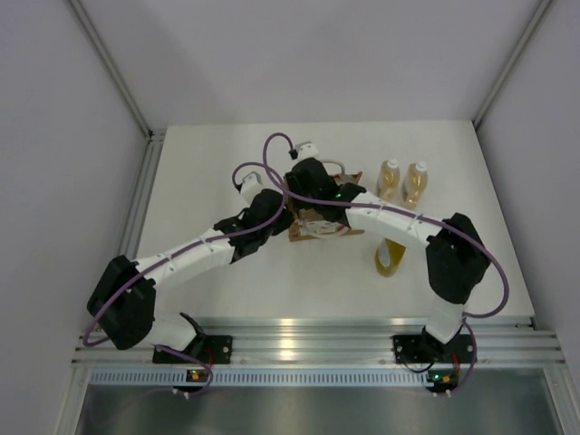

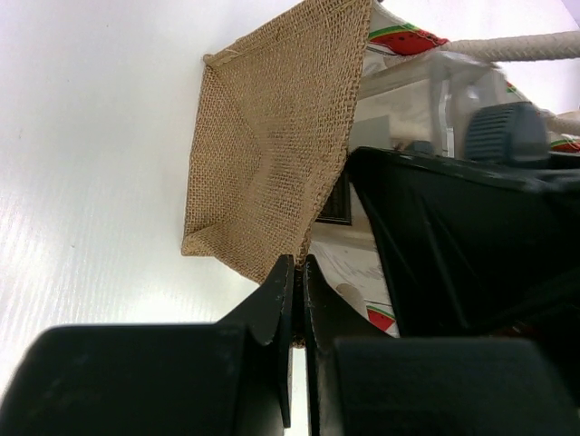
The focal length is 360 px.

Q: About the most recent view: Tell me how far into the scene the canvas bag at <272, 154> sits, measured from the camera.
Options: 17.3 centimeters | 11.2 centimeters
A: 17.3 centimeters
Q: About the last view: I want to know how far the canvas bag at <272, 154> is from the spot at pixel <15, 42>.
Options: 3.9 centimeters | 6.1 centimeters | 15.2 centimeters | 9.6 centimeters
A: 15.2 centimeters
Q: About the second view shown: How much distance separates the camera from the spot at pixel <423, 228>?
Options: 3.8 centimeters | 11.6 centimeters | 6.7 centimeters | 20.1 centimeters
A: 11.6 centimeters
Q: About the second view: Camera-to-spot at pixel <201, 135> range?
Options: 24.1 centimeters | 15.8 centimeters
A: 24.1 centimeters
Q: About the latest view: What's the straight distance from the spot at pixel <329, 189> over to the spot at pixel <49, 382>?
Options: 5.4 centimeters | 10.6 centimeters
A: 10.6 centimeters
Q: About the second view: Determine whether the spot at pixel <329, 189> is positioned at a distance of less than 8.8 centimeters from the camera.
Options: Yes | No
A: No
